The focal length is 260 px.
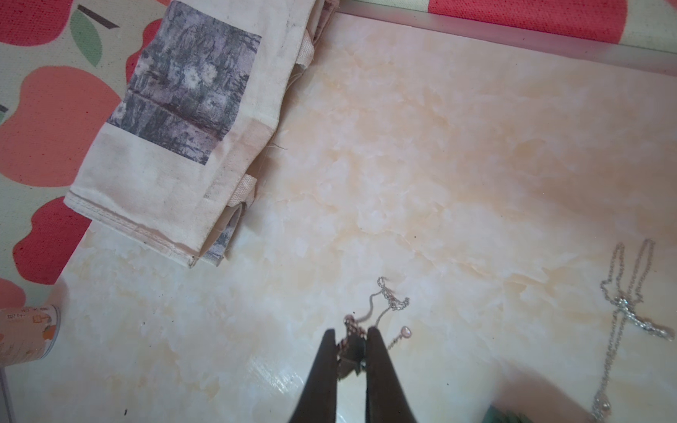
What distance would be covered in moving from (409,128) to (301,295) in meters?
0.193

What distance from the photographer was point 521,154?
8.36 inches

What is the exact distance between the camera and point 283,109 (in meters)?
0.330

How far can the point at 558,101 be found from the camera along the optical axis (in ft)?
0.685

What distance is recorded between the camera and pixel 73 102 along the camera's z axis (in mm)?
403

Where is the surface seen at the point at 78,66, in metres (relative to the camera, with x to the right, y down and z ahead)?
(-0.387, -0.202, 0.389)

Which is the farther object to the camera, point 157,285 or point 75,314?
point 75,314

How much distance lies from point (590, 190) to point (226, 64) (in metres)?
0.379

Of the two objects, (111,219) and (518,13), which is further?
(111,219)

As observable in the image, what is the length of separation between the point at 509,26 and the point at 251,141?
0.302 m

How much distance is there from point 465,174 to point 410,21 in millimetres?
188

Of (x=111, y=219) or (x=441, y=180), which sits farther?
(x=111, y=219)

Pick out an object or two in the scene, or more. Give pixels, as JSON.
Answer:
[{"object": "thin silver necklace", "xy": [391, 300]}]

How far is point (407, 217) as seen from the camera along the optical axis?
239 mm

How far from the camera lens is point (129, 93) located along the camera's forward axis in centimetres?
30.5

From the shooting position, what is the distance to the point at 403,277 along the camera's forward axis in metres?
0.230

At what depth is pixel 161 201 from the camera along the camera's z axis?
0.933ft

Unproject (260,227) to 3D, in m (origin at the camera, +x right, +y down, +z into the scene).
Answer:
(-0.090, 0.017, 0.305)
